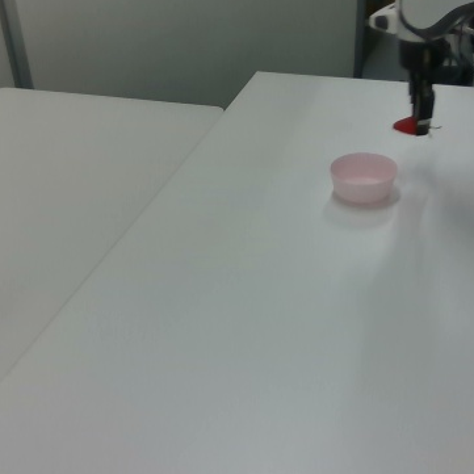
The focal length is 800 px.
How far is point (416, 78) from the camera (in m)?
1.346
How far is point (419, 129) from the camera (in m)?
1.404
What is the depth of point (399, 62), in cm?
135.1
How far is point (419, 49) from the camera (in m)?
1.306
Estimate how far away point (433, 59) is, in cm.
131.9
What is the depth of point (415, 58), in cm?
131.9
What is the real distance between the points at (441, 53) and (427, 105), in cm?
8.6
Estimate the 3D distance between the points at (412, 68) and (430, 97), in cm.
5.6
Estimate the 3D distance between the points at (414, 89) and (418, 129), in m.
0.074
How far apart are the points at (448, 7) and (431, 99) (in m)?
0.228
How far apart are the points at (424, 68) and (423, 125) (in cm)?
10.8
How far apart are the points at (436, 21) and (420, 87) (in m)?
0.209
